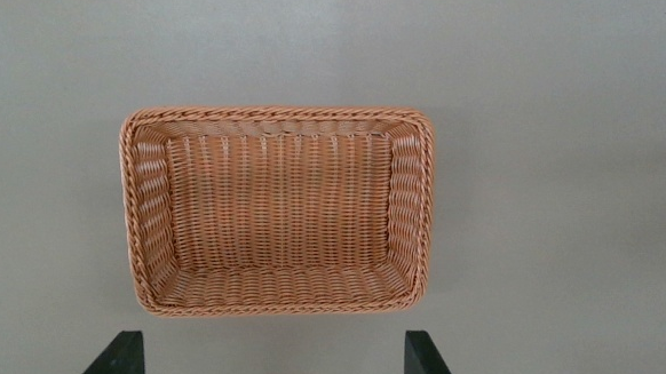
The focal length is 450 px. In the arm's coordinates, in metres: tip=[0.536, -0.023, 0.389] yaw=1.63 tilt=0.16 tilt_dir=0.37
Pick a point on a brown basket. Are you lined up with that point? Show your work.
Brown basket: pixel (144, 191)
Going straight down, the gripper lands at: (278, 149)
Gap right in the picture ≈ -0.152 m
Gap up in the picture ≈ -0.036 m
Picture right, in the arm's axes = (cos(yaw), sin(yaw)) = (cos(1.63), sin(1.63)) = (-0.059, 0.998)
Picture up, in the arm's axes = (-sin(yaw), cos(yaw)) = (-0.998, -0.059)
Move = gap right × picture right + gap up × picture up = -0.152 × (-0.059, 0.998) + (-0.036) × (-0.998, -0.059) = (0.045, -0.150) m
Target = tip + move = (0.536, -0.023) + (0.045, -0.150) = (0.581, -0.173) m
Distance to move = √(0.045² + (-0.150)²) = 0.157 m
Lined up (within 0.02 m)? 0.157 ≥ 0.02, so no
